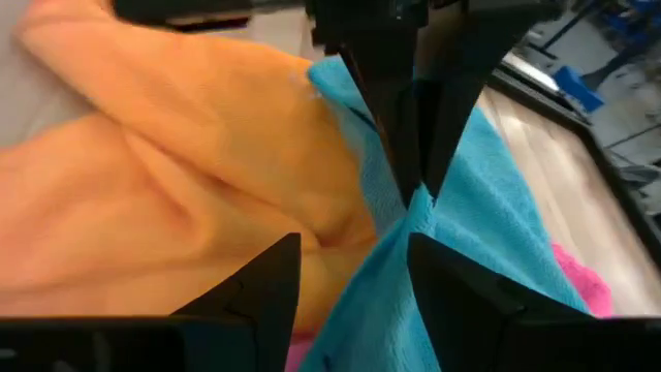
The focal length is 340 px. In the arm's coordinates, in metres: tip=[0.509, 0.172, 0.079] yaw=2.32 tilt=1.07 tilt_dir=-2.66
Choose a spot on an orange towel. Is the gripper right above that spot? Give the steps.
Orange towel: pixel (152, 192)
Going straight down, the gripper lands at: (278, 311)
Gap right in the image ≈ -0.071 m
Gap up in the image ≈ 0.044 m
Image right, in the arm's axes = (cos(yaw), sin(yaw)) = (cos(2.32), sin(2.32)) = (-0.681, 0.732)
Image up, in the arm's axes = (-sin(yaw), cos(yaw)) = (-0.732, -0.681)
Move = gap right × image right + gap up × image up = -0.071 × (-0.681, 0.732) + 0.044 × (-0.732, -0.681) = (0.016, -0.082) m
New position = tip + move = (0.509, 0.172) + (0.016, -0.082) = (0.525, 0.090) m
Distance to move = √(0.016² + (-0.082)²) = 0.084 m
Lined up (within 0.02 m)? 0.084 ≥ 0.02, so no
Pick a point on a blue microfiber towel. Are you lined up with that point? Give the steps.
Blue microfiber towel: pixel (482, 218)
Going straight down, the gripper lands at: (278, 311)
Gap right in the image ≈ 0.101 m
Gap up in the image ≈ 0.052 m
Image right, in the arm's axes = (cos(yaw), sin(yaw)) = (cos(2.32), sin(2.32)) = (-0.681, 0.732)
Image up, in the arm's axes = (-sin(yaw), cos(yaw)) = (-0.732, -0.681)
Move = gap right × image right + gap up × image up = 0.101 × (-0.681, 0.732) + 0.052 × (-0.732, -0.681) = (-0.107, 0.039) m
New position = tip + move = (0.509, 0.172) + (-0.107, 0.039) = (0.402, 0.211) m
Distance to move = √((-0.107)² + 0.039²) = 0.114 m
Lined up (within 0.02 m)? 0.114 ≥ 0.02, so no
